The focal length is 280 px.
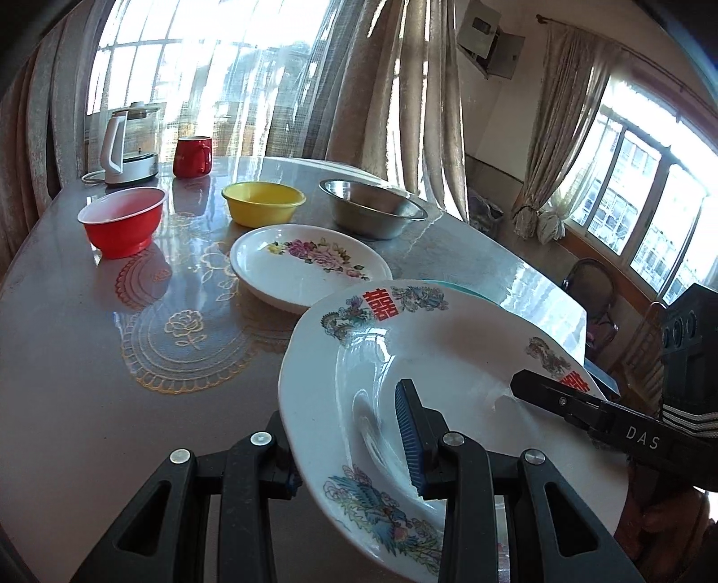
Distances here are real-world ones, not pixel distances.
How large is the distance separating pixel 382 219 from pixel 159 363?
1.028 feet

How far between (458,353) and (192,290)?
0.222 m

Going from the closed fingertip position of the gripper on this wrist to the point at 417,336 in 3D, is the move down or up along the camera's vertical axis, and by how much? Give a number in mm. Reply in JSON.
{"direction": "up", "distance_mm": 20}

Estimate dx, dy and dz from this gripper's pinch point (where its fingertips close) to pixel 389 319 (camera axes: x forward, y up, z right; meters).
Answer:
(0.033, 0.031, 0.020)

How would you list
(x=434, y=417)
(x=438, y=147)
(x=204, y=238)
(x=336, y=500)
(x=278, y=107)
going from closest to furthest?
1. (x=336, y=500)
2. (x=434, y=417)
3. (x=204, y=238)
4. (x=278, y=107)
5. (x=438, y=147)

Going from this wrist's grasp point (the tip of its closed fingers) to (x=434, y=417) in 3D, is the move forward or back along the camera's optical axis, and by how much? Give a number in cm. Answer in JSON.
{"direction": "back", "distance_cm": 4.1}

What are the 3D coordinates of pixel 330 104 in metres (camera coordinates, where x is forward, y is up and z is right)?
(0.932, 0.894, -0.112)

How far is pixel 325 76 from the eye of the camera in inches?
33.44

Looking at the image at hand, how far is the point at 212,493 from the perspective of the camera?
6.1 cm

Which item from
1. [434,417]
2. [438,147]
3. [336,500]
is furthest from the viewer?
[438,147]

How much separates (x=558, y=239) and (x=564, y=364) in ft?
7.384

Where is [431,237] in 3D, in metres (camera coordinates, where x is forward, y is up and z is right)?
(0.496, 0.143, 0.142)

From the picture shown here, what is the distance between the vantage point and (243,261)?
0.235 metres

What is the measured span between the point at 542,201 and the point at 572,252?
0.479 meters

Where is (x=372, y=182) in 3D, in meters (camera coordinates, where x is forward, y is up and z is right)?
(0.775, 0.396, 0.049)

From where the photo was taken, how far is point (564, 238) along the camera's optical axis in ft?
5.594

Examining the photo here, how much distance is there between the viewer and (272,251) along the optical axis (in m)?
0.281

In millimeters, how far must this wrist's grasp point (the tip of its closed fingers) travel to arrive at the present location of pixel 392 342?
41

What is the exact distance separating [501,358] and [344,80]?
1198 mm

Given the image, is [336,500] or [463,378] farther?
[463,378]

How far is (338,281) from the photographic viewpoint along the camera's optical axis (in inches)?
10.79

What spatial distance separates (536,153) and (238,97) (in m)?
2.098

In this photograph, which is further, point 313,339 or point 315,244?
point 315,244

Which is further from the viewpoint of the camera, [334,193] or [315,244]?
[334,193]

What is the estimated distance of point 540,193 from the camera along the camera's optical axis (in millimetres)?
1653

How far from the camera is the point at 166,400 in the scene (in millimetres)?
133

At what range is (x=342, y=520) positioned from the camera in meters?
0.059
